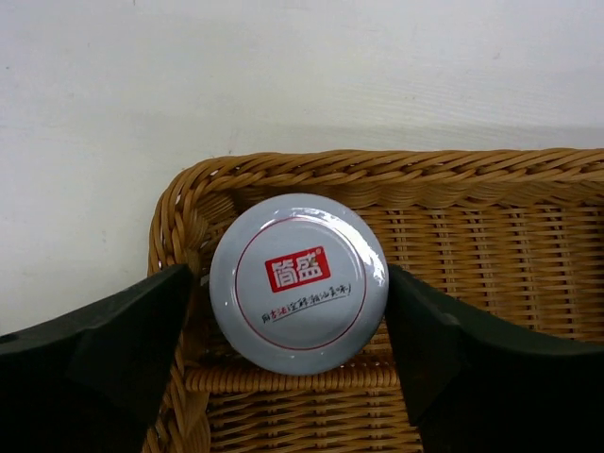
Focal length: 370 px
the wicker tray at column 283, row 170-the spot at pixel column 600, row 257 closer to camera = wicker tray at column 283, row 170
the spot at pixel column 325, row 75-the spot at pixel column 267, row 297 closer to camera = spot at pixel column 267, row 297
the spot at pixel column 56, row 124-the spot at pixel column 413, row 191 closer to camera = spot at pixel column 413, row 191
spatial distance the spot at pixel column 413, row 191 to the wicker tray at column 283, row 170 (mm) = 73
